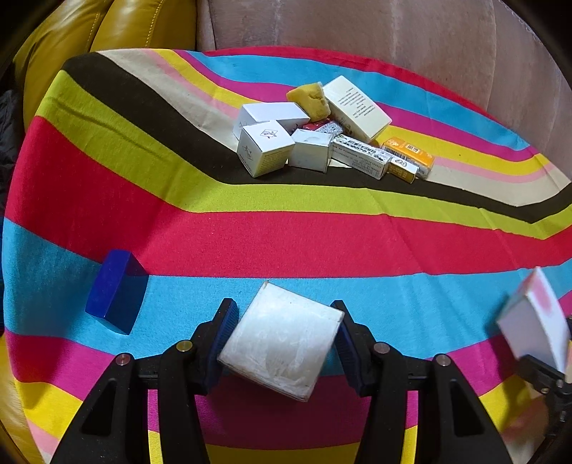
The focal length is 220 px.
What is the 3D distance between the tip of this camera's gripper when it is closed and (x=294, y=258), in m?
0.035

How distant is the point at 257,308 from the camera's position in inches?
3.62

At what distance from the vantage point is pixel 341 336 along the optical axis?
9.3 centimetres

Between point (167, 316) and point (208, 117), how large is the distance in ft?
0.687

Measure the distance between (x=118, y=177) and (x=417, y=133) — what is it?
431 mm

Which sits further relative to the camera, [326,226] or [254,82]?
[254,82]

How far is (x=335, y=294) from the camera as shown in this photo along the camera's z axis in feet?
0.447

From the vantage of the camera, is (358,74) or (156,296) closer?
(156,296)

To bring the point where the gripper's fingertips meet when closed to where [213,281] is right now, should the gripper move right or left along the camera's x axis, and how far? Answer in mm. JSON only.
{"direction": "left", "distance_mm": 46}

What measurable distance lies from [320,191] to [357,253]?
0.079 metres

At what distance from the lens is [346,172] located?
236mm

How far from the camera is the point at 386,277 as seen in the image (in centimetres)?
14.5

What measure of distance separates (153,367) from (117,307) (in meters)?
0.061

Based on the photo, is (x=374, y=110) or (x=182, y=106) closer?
(x=182, y=106)

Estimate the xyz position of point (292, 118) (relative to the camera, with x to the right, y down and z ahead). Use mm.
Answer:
(10, -148, 228)

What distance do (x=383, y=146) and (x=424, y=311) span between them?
0.729 feet

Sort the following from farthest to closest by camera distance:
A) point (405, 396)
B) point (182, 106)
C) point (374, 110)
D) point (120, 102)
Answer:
1. point (374, 110)
2. point (182, 106)
3. point (120, 102)
4. point (405, 396)

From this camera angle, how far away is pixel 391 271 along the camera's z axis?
0.488 feet

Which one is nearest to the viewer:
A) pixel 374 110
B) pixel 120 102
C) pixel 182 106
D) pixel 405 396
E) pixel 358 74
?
pixel 405 396

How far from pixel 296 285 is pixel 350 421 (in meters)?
0.092

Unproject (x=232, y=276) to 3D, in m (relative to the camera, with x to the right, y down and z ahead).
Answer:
(-0.034, 0.021, 0.143)

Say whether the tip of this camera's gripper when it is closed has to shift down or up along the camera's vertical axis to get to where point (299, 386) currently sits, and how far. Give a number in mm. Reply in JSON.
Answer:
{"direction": "down", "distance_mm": 20}

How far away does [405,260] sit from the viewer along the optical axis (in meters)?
0.156

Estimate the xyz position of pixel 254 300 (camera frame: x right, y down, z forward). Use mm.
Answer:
(-13, 25, 94)

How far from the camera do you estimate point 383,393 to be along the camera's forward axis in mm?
51

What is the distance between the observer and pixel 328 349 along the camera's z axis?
0.083 m

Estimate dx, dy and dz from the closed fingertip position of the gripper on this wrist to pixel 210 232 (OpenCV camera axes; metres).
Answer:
(-0.058, -0.044, 0.037)
